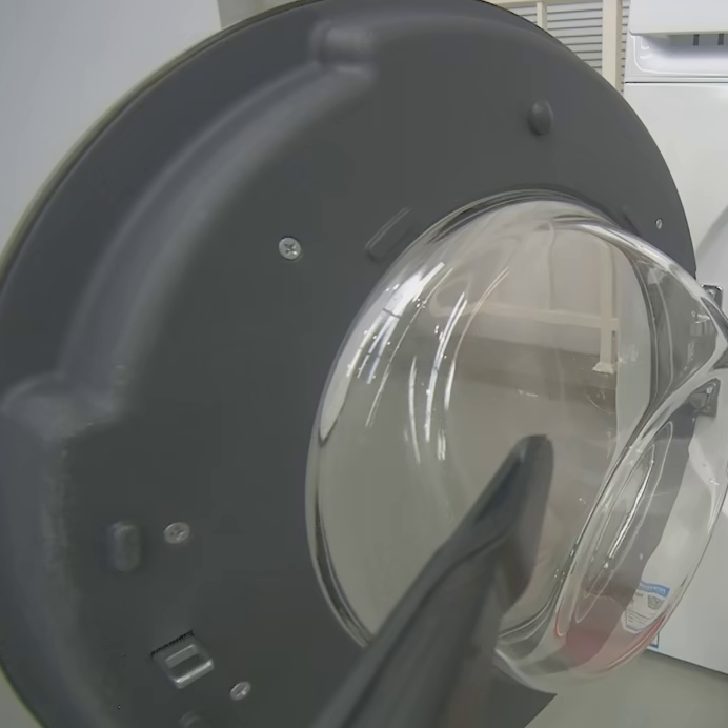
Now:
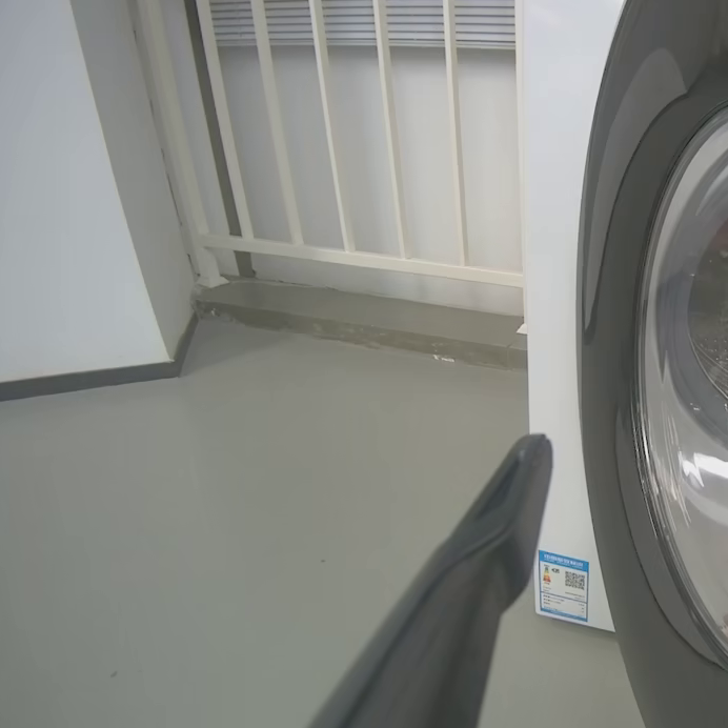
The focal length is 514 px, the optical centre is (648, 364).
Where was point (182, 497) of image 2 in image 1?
hidden
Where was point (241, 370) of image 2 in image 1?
hidden
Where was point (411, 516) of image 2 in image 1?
hidden
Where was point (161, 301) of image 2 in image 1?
hidden
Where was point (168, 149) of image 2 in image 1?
hidden
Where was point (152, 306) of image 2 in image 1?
hidden
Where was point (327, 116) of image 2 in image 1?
hidden
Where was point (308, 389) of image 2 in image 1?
hidden
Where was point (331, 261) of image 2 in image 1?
hidden
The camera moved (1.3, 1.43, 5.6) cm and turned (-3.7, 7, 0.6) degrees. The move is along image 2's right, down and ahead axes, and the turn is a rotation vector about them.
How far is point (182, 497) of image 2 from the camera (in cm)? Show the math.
Same point in image 1: hidden, so can't triangulate
Estimated depth ≈ 82.3 cm
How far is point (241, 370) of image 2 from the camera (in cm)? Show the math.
Same point in image 1: hidden, so can't triangulate
Estimated depth ≈ 123.7 cm
